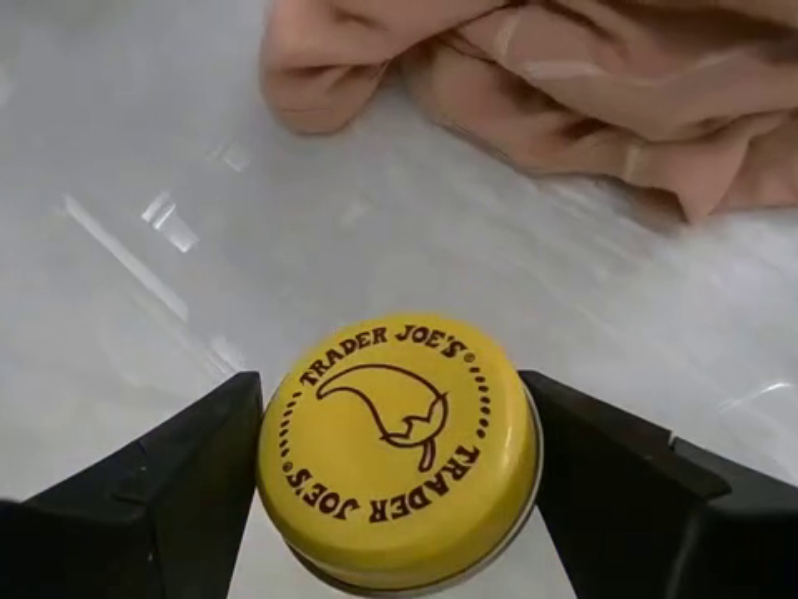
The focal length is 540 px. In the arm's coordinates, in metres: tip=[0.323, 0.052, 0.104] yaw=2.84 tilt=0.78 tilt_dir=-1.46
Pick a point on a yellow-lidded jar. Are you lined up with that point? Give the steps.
Yellow-lidded jar: at (401, 448)
Going straight down, the gripper lands at: (396, 392)
Gap right in the image: about 0.007 m
Gap up in the image: about -0.012 m
Image right, in the arm's axes = (cos(yaw), sin(yaw)) = (cos(2.84), sin(2.84)) = (-0.955, 0.297)
Image up, in the arm's axes = (-sin(yaw), cos(yaw)) = (-0.297, -0.955)
Move = gap right * image right + gap up * image up = 0.007 * (-0.955, 0.297) + (-0.012) * (-0.297, -0.955) = (-0.003, 0.014) m
New position = tip + move = (0.323, 0.052) + (-0.003, 0.014) = (0.320, 0.066) m
Length of the move = sqrt((-0.003)^2 + 0.014^2) = 0.014 m
Lined up (within 0.02 m)? 0.014 < 0.02, so yes
